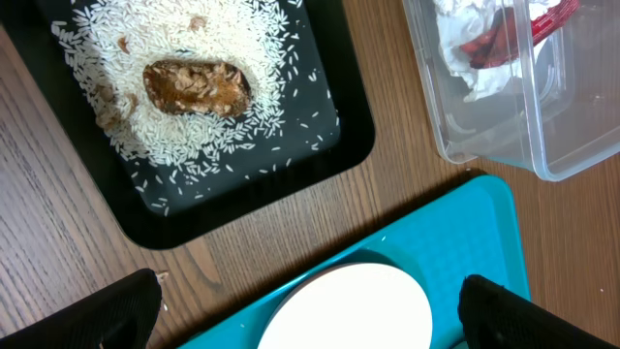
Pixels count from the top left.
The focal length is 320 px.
Estimate how far from the lens the black tray seen at (338,145) is. Measure in cm.

27.1

Estimate how far from the lens the surface at (577,134) is. Measure in cm.

28.5

Estimate how far from the lens the plate seen at (350,310) is. Measure in cm.

30.5

Estimate how far from the lens the surface at (43,78) is. Measure in cm.

17.5

Estimate how far from the lens the surface at (114,54) is. Measure in cm.

20.3

Estimate how far from the lens the surface at (478,201) is. Measure in cm.

34.4

delta depth the surface at (540,302) vs the surface at (285,35) in cm?

18.6

Measure the straight-line distance from the black tray seen at (338,145) to the plate seen at (350,310). Measure in cm.

16.1

